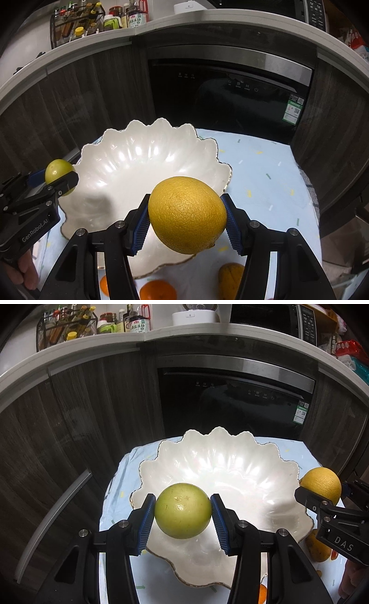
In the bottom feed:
The round green fruit located at [183, 510] is roughly 4.3 cm across.
